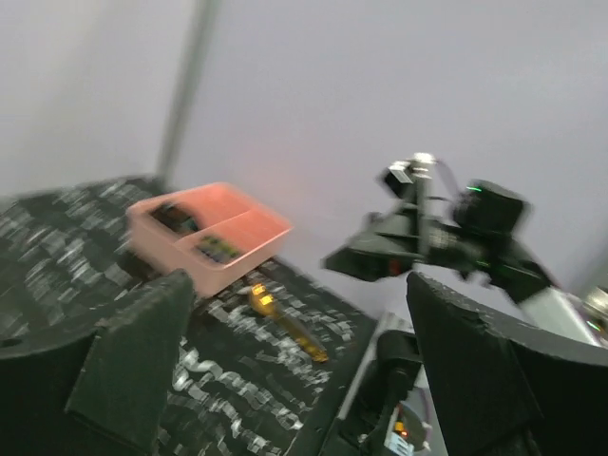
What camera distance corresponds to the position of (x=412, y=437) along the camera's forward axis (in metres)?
0.614

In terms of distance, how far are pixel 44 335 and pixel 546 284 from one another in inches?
21.16

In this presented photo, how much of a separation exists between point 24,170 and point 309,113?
0.597 m

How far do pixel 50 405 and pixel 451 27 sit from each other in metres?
0.831

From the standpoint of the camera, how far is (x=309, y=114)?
85.2cm

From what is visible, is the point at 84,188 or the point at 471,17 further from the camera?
the point at 84,188

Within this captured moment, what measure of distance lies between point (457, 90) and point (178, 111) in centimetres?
68.1

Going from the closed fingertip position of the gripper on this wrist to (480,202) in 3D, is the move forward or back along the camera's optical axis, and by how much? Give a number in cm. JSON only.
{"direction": "forward", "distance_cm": 30.0}

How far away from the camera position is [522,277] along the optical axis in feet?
1.533

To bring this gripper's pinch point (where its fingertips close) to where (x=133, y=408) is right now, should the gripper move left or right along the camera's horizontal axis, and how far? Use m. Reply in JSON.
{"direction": "left", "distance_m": 0.044}

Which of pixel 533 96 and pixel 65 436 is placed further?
pixel 533 96

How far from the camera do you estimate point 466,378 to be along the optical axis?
96 mm

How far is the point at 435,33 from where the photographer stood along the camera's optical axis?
71.5 cm

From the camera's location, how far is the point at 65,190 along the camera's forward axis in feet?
2.674

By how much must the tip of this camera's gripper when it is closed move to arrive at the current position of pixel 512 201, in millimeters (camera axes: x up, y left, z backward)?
(55, -249, -290)

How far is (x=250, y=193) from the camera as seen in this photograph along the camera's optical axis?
96.2cm

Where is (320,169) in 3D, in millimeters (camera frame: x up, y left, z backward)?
(147, -36, -879)

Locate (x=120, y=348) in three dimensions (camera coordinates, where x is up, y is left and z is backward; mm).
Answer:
(-28, 45, -90)

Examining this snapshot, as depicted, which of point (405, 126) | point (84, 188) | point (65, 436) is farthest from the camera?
point (84, 188)

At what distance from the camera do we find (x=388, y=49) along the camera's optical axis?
0.753 meters

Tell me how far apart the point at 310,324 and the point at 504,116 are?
1.847 ft

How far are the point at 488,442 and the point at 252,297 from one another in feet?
2.234

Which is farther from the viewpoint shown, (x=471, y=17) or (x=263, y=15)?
(x=263, y=15)

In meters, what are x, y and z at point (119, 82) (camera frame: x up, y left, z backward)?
(0.327, 0.408, -0.803)

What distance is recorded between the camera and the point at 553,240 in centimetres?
75.4

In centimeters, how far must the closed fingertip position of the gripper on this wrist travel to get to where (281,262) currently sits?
77.0

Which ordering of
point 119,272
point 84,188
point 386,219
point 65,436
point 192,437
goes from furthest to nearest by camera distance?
point 84,188, point 119,272, point 192,437, point 386,219, point 65,436
